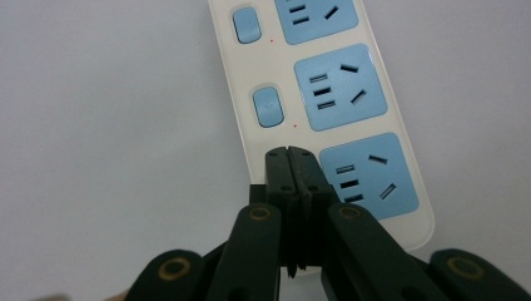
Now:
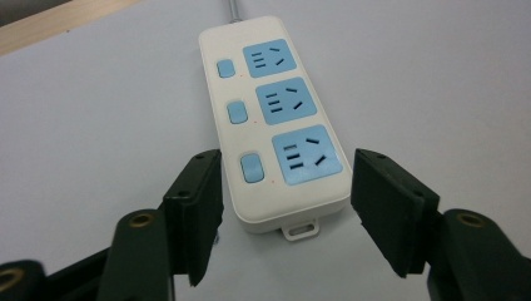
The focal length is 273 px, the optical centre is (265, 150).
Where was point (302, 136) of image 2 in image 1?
[363, 150]
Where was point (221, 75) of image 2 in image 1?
[240, 39]
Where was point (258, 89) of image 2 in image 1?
[298, 67]
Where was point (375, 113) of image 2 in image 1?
[464, 87]
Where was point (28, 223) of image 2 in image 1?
[37, 230]
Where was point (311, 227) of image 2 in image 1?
hidden
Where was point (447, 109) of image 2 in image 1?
out of view
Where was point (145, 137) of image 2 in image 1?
[147, 121]
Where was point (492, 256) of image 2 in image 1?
on the gripper
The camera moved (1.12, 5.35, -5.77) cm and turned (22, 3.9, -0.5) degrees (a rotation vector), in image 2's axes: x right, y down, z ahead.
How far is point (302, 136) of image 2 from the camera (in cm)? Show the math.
Same point in image 1: (363, 150)
Lens distortion: small
Without the rotation = (363, 150) rotated by (-22, -3.9, 0.5) degrees = (349, 260)
Disparity in y = 260 - 136 = 124 px
Pixels from centre = 260 - 150 = 110 px
Depth = (focal length * move down - pixels from centre * move ahead) / disparity = (273 * 5.35 - 110 * (-5.77)) / 124 = (1460.55 - (-634.7)) / 124 = 2095.25 / 124 = 16.9 cm
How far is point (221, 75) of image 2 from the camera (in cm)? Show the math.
Same point in image 1: (240, 39)
Lens distortion: small
Without the rotation = (240, 39) rotated by (-22, -3.9, 0.5) degrees = (224, 149)
Disparity in y = 149 - 75 = 74 px
Pixels from centre = 149 - 150 = -1 px
Depth = (focal length * move down - pixels from centre * move ahead) / disparity = (273 * 5.35 - (-1) * (-5.77)) / 74 = (1460.55 - 5.77) / 74 = 1454.78 / 74 = 19.7 cm
